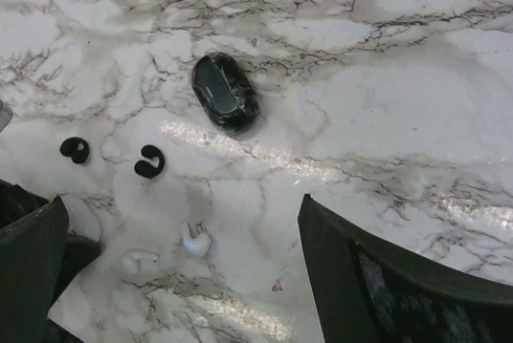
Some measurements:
Approach-axis distance from fingertips to the white earbud @ column 197, row 247, please. Answer in millimetres.
62

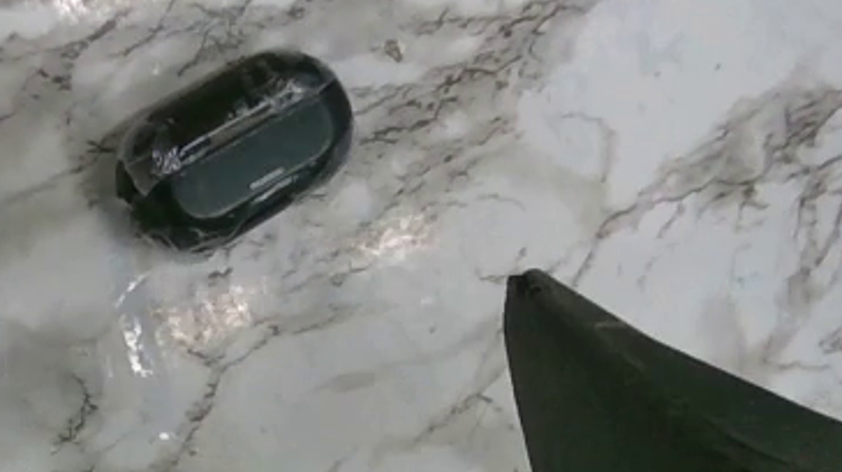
Approach-axis distance from fingertips to the black charging case @ column 232, row 146, please. Answer in millimetres.
70

